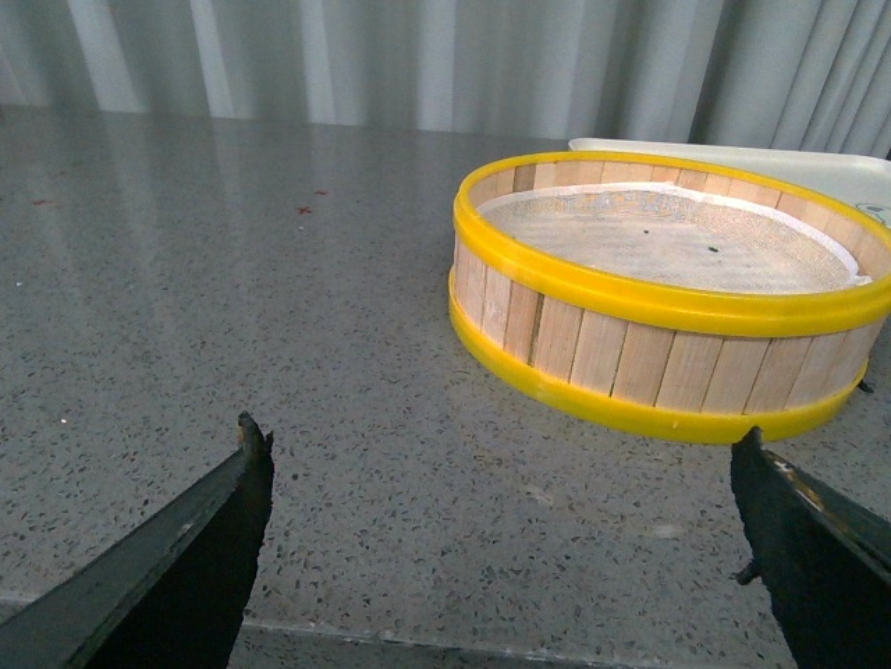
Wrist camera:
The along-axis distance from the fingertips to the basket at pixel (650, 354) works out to 10.3 centimeters.
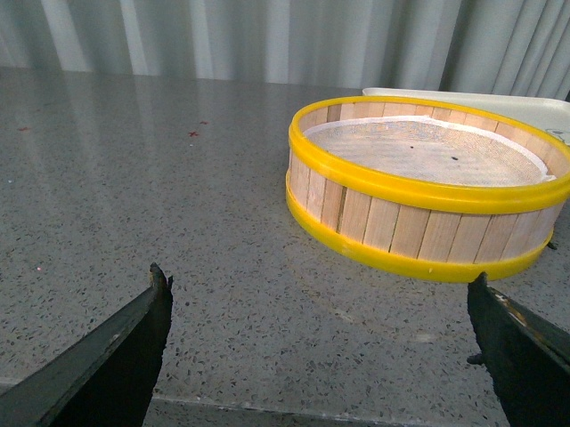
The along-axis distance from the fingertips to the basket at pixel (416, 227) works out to 10.3 centimeters.
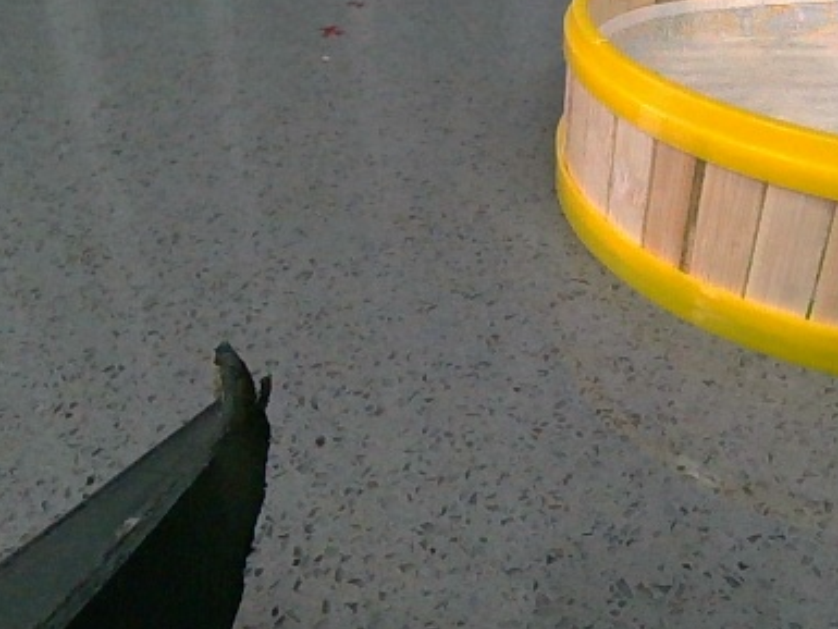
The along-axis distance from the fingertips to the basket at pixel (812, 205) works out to 11.0 centimeters.
